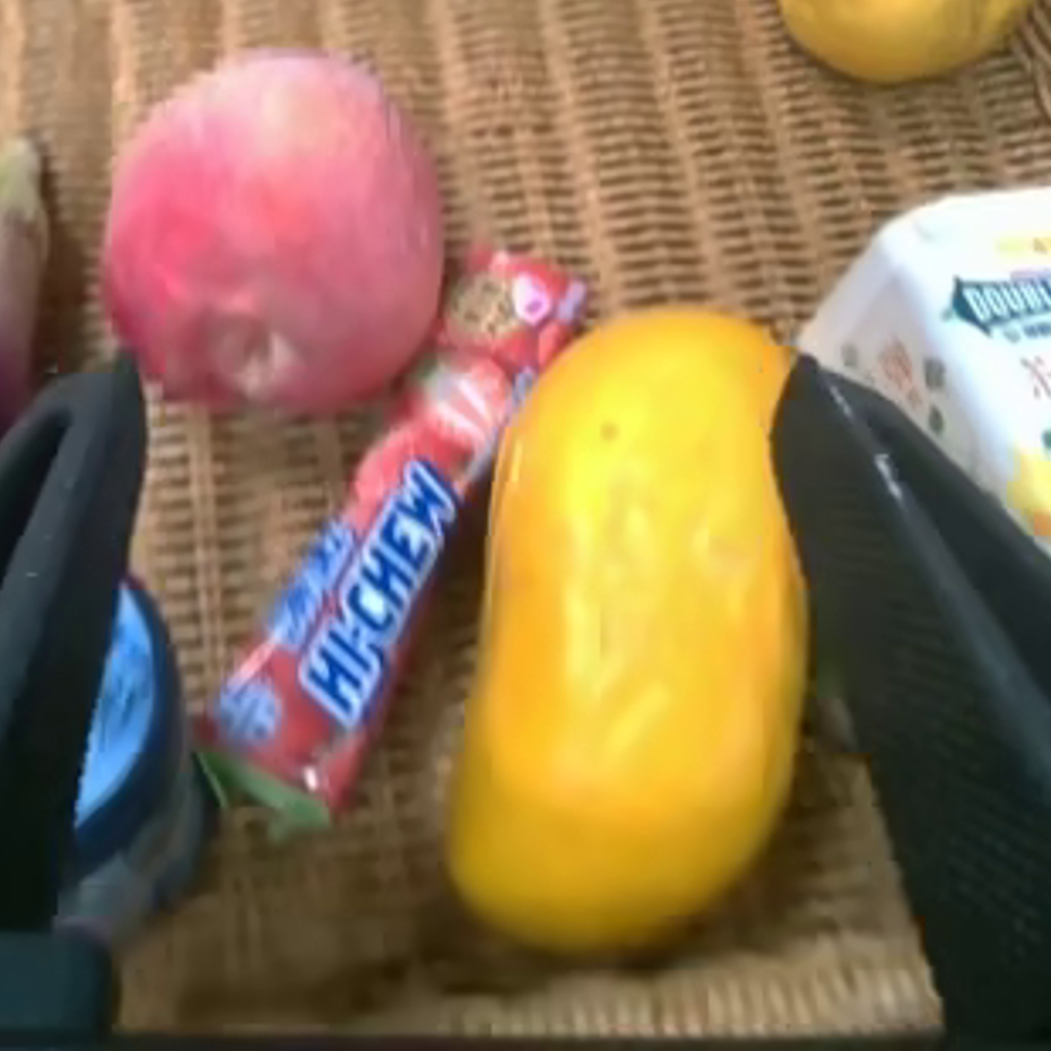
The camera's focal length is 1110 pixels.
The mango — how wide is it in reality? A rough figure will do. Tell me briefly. Looks like 5 cm.
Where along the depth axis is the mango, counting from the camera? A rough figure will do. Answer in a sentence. I'd estimate 18 cm.
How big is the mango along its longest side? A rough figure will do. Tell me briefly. 11 cm end to end.
